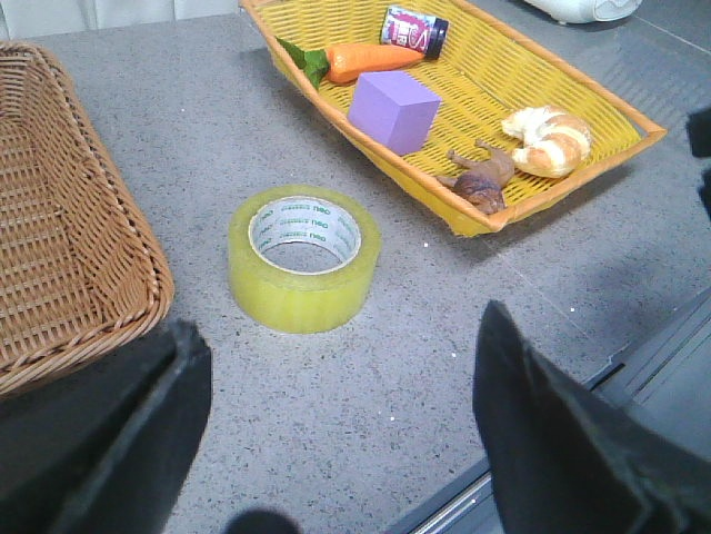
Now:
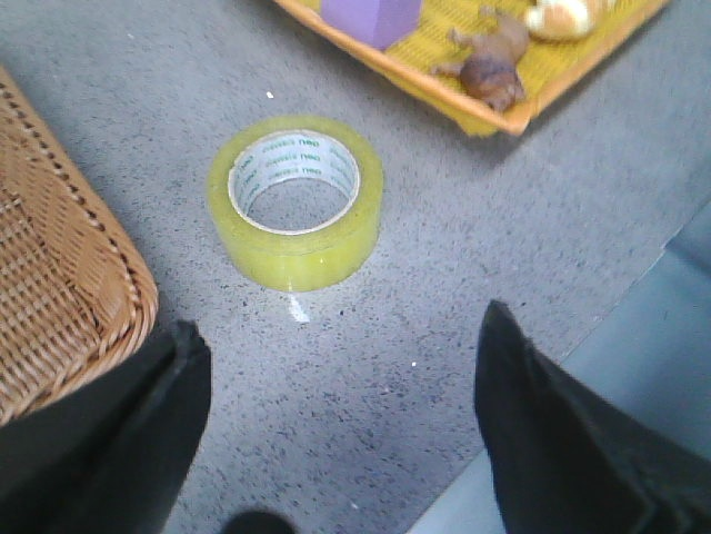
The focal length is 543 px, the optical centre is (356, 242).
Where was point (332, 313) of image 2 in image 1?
[314, 356]
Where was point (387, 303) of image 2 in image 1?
[364, 356]
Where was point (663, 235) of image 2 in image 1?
[612, 347]
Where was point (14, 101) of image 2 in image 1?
[84, 129]
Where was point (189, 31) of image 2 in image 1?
[234, 116]
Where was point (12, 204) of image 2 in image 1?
[54, 214]
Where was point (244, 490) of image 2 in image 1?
[203, 491]
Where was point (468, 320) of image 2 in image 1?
[434, 385]
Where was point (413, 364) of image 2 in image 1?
[379, 412]
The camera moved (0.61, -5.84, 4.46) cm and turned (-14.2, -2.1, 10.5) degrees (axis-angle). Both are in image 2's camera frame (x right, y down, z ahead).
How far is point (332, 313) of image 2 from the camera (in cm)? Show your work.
In image 1: (314, 356)
Lens distortion: small
With the camera's turn undone = (314, 356) rotated by (14.2, 2.1, -10.5) degrees = (343, 224)
Disparity in y = 224 - 313 = -89 px
Pixels from centre = 224 - 242 = -18 px
Depth = (focal length * move down - pixels from centre * move ahead) / disparity = (543 * (-5.84) - (-18) * 4.46) / (-89) = (-3171.12 - (-80.28)) / (-89) = -3090.84 / (-89) = 34.7 cm
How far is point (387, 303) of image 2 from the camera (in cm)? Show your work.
In image 1: (364, 356)
Lens distortion: small
With the camera's turn undone = (364, 356) rotated by (14.2, 2.1, -10.5) degrees = (392, 215)
Disparity in y = 215 - 303 = -88 px
Pixels from centre = 215 - 242 = -27 px
Depth = (focal length * move down - pixels from centre * move ahead) / disparity = (543 * (-5.84) - (-27) * 4.46) / (-88) = (-3171.12 - (-120.42)) / (-88) = -3050.7 / (-88) = 34.7 cm
